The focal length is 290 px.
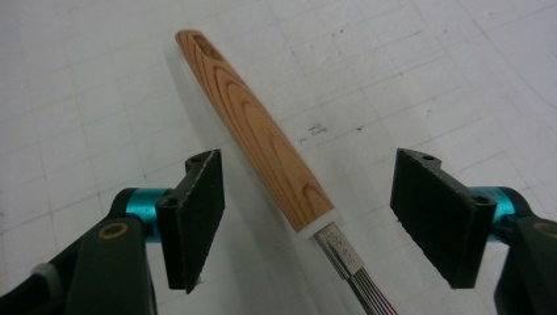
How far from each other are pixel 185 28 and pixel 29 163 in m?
0.108

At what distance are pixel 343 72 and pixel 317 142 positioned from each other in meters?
0.043

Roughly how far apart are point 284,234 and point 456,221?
0.248 feet

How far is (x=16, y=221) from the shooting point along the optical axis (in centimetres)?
13.4

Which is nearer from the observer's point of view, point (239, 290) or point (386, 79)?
point (239, 290)

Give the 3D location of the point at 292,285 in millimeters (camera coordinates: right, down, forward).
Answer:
(6, 56, 123)

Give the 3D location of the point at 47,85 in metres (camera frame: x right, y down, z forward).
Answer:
(-0.126, -0.039, 0.155)

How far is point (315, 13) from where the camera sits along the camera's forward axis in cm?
16.6

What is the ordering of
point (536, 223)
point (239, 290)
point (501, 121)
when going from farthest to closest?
point (501, 121) > point (239, 290) > point (536, 223)

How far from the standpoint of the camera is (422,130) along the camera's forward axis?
0.469 ft

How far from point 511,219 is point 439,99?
0.319 ft

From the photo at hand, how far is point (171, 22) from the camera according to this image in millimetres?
166

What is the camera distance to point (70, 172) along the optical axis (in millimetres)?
141

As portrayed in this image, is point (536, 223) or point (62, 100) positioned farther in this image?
point (62, 100)

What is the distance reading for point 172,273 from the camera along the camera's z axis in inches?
2.64

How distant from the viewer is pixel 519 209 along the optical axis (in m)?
0.069

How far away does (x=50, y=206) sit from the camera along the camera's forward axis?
0.446 feet

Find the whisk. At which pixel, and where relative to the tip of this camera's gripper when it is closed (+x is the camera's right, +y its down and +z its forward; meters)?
(263,141), offset (-0.015, -0.013, 0.008)
